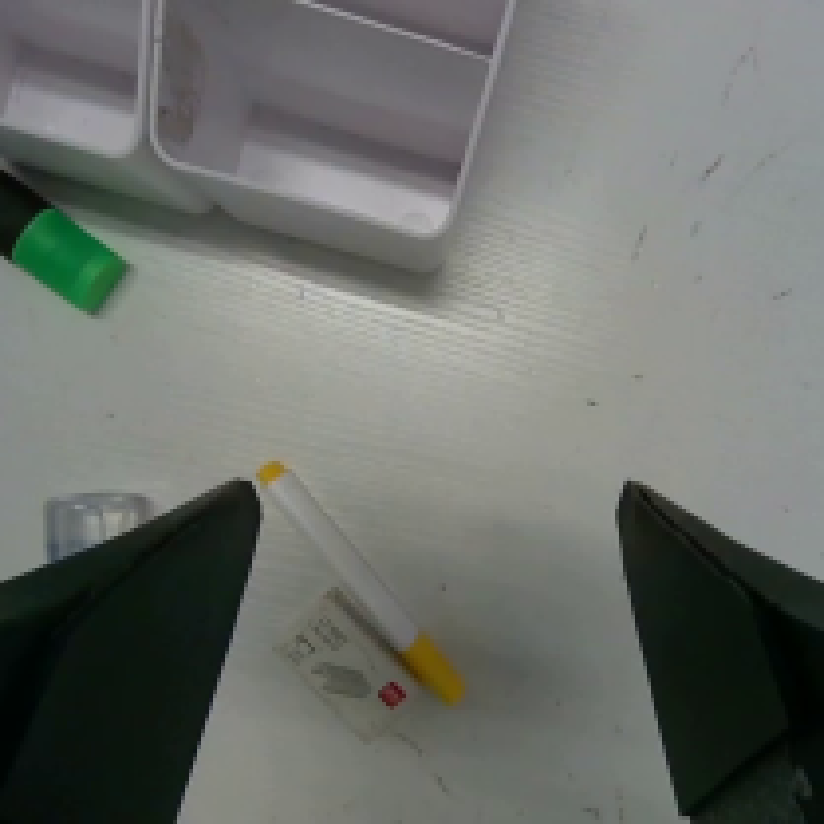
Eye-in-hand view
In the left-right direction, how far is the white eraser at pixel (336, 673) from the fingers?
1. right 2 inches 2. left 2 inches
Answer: 2
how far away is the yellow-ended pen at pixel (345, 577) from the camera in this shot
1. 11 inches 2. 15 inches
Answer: 1
